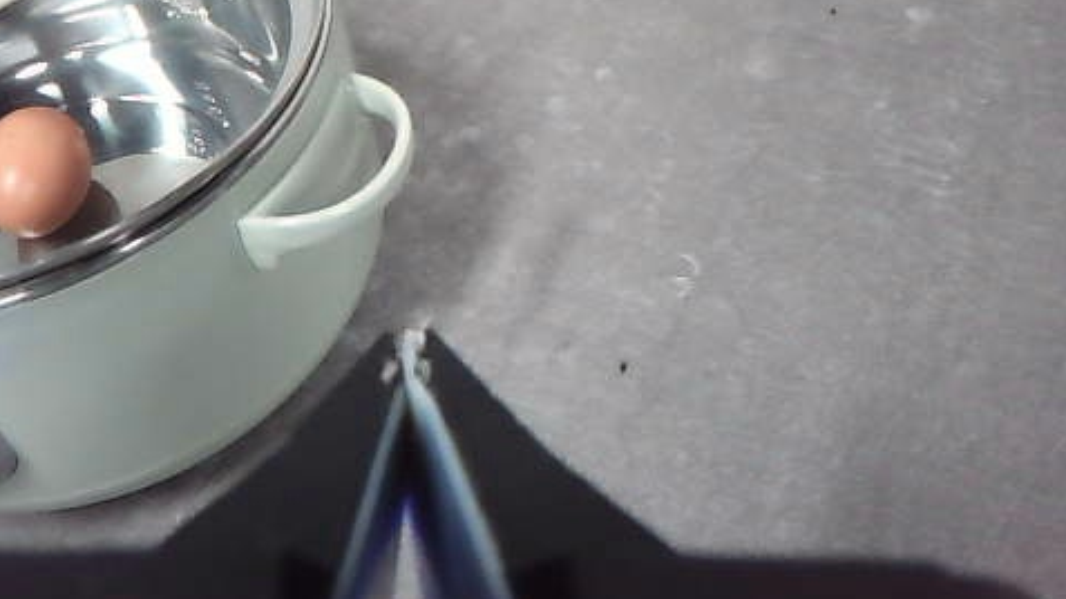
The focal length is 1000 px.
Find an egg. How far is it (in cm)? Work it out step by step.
Location: (36, 173)
Edges: (32, 106), (32, 238)
Size in pixels = 238 - 106 = 132 px
Real size ≈ 5.1 cm
Distance from the camera = focal length · real size / size in pixels = 1000 · 5.1 / 132 = 38.6 cm
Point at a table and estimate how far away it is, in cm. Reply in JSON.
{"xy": [839, 77], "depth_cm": 47.9}
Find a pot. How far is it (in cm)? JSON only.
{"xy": [126, 345], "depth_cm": 30.3}
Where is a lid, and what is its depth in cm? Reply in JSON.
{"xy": [126, 10], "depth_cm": 43.6}
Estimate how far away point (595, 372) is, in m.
0.391
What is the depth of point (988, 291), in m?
0.393
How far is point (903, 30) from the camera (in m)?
0.495
